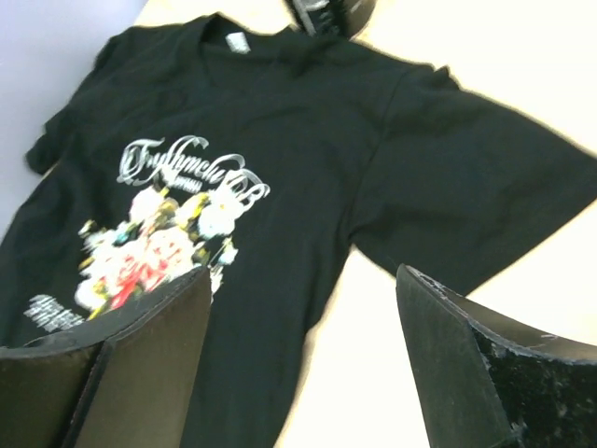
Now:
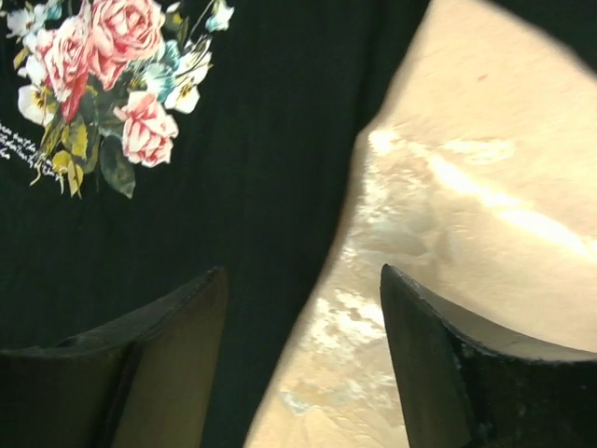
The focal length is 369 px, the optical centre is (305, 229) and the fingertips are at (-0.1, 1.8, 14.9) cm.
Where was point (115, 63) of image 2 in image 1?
[159, 273]
